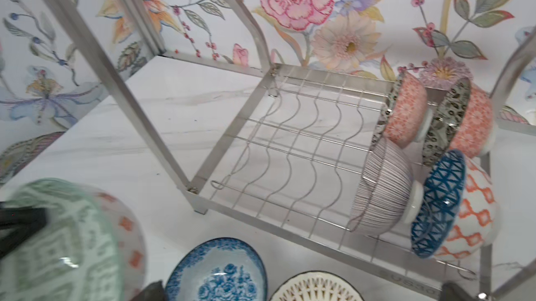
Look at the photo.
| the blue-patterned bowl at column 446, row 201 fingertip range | 22.8cm. |
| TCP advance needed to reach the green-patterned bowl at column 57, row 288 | 8.1cm. |
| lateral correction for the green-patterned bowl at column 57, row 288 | Left. |
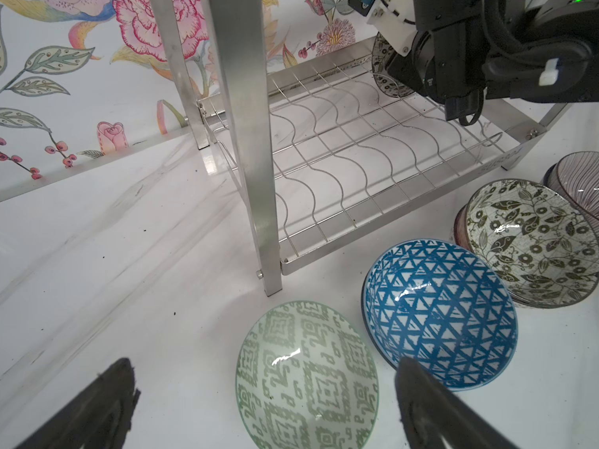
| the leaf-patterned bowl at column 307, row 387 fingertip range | 20.2cm. |
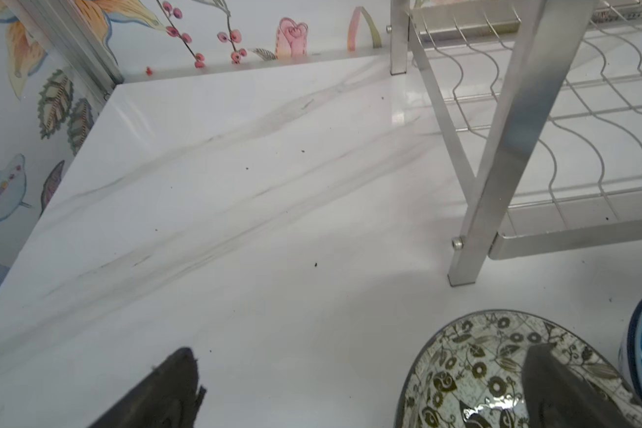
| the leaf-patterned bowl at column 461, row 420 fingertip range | 14.9cm. |
